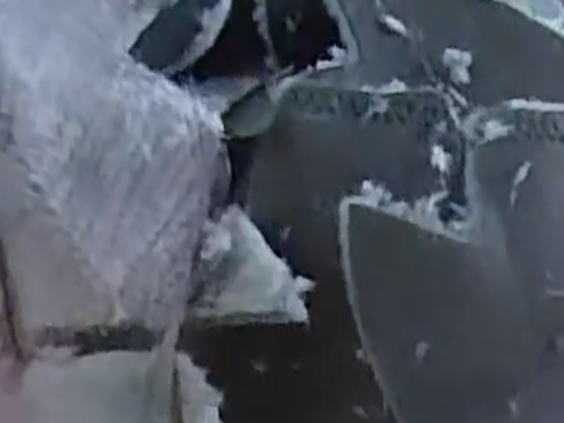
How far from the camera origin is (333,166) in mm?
441

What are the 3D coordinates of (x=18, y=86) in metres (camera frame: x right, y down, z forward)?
(-0.101, -0.048, 0.394)

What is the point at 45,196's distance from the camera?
1.261 feet

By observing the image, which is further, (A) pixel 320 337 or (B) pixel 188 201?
(A) pixel 320 337

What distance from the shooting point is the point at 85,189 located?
385 mm

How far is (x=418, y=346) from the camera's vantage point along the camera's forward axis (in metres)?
0.43

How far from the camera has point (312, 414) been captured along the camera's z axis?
42.9 centimetres

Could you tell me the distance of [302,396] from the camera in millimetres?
430

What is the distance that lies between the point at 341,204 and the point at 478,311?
76 millimetres

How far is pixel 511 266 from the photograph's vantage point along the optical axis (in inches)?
17.42

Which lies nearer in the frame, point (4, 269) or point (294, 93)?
point (4, 269)

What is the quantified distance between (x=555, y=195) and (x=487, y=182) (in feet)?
0.12

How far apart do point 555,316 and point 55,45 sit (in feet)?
0.80

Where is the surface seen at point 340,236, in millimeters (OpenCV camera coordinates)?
(25, 11, 437)

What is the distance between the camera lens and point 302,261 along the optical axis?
44.3 cm

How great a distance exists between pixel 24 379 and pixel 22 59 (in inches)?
4.81

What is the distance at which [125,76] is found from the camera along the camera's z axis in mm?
411

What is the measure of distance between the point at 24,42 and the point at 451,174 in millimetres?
191

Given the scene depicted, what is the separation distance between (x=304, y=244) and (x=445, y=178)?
0.231ft

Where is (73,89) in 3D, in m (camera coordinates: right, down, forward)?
(-0.082, -0.048, 0.402)

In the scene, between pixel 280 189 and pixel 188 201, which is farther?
pixel 280 189
